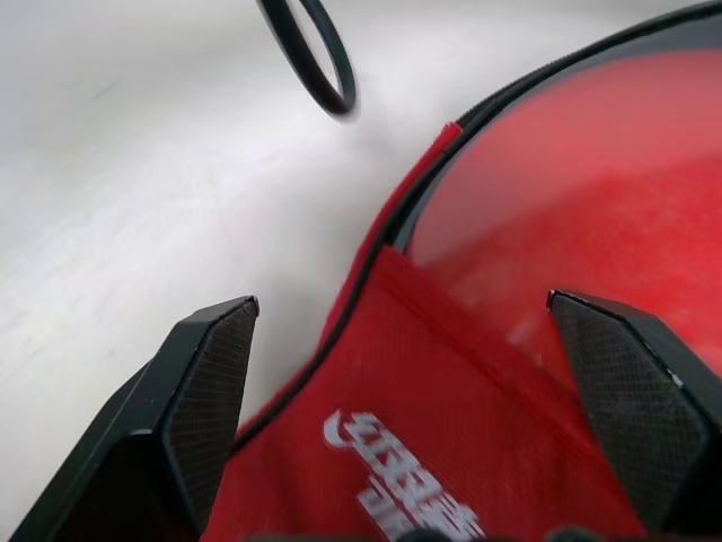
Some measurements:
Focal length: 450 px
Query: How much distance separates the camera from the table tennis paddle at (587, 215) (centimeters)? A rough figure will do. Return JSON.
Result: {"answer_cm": 11}
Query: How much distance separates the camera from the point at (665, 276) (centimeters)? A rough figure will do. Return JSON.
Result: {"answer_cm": 10}
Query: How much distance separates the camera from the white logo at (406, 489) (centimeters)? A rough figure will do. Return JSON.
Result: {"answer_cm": 9}
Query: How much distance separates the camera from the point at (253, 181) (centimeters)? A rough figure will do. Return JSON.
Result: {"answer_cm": 16}
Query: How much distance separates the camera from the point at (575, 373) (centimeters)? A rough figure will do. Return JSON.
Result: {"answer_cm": 9}
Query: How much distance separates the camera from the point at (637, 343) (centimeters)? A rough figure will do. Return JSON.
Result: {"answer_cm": 7}
